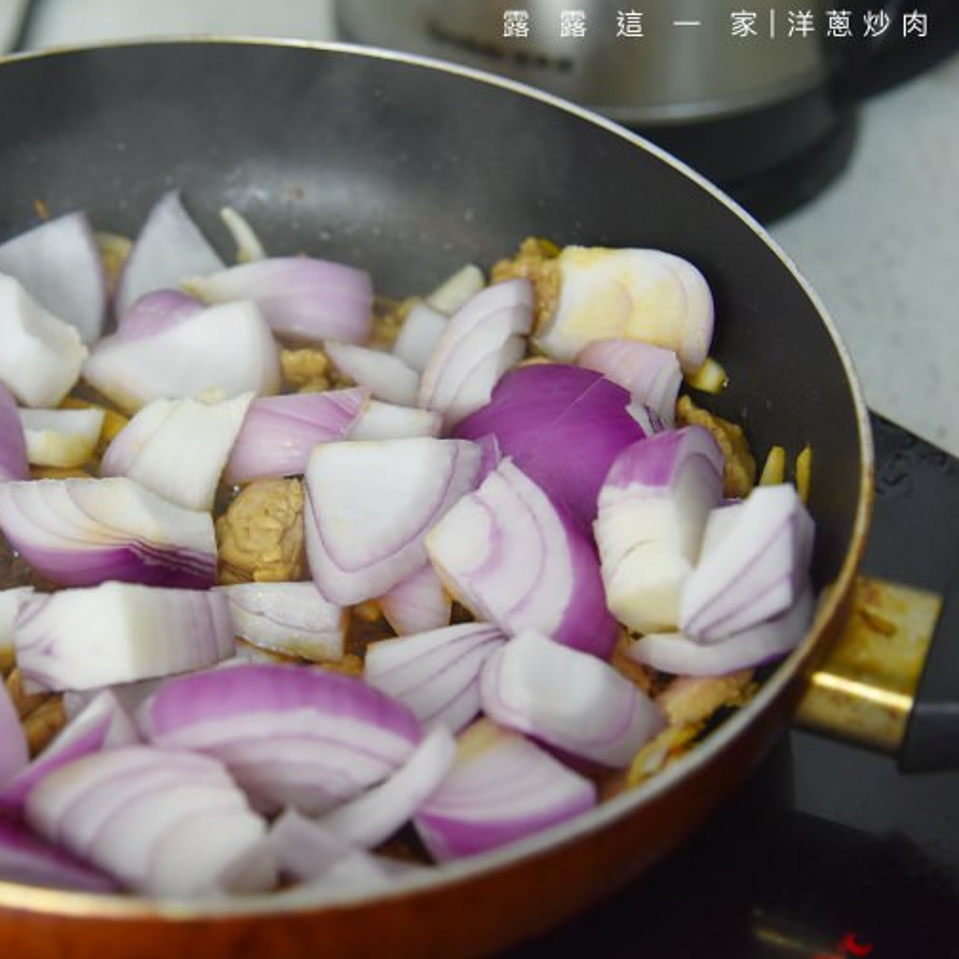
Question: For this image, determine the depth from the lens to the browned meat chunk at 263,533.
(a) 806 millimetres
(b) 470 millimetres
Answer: b

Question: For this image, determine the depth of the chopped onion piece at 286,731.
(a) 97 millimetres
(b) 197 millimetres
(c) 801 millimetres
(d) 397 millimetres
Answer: d

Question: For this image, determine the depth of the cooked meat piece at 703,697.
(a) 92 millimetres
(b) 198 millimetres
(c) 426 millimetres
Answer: c

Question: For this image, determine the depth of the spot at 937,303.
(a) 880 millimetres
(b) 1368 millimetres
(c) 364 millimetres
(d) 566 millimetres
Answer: d

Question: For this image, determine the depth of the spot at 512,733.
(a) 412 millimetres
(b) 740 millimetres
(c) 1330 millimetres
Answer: a

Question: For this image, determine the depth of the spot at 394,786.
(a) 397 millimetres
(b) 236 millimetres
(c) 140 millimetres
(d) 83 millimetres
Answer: a

